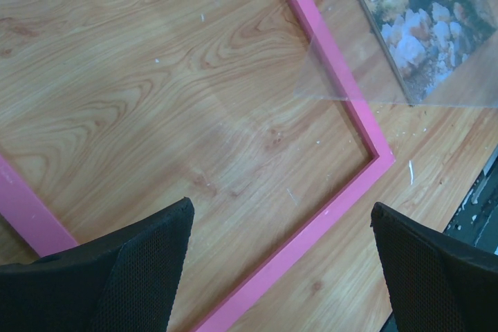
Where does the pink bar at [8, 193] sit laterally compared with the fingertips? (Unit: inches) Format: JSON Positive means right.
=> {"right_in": -7.1}
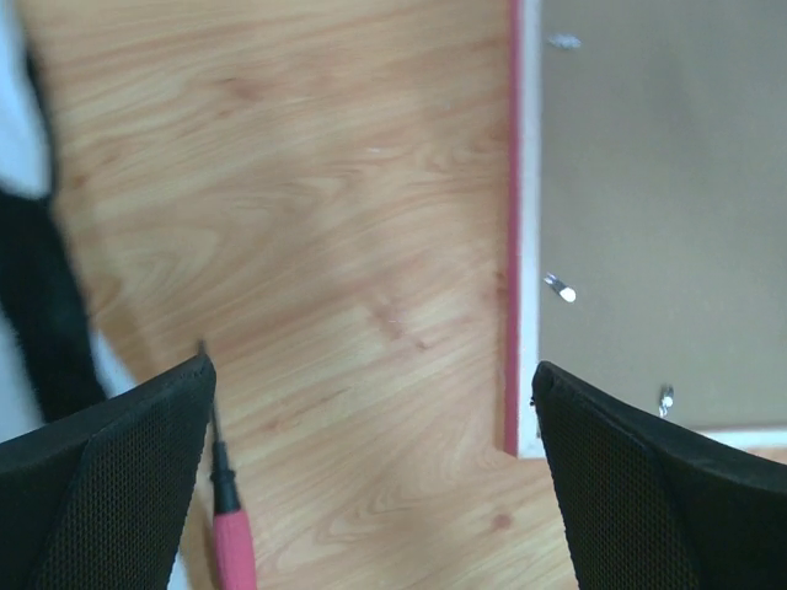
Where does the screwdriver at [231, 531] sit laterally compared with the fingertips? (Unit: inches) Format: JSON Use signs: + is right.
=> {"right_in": -3.4}
